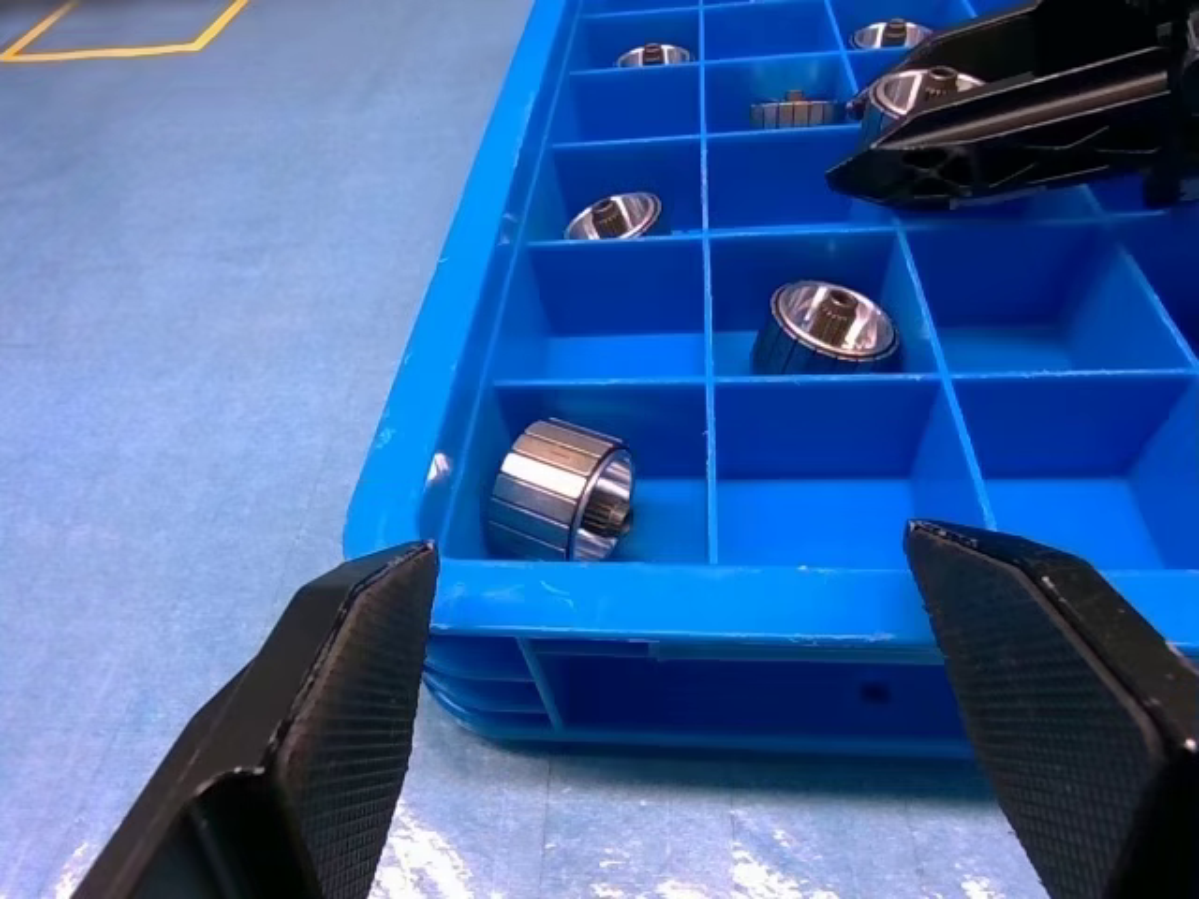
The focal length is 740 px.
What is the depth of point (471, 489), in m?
0.156
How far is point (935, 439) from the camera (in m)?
0.165
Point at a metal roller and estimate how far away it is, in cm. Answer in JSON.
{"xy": [559, 506], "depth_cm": 15.5}
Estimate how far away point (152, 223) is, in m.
0.334
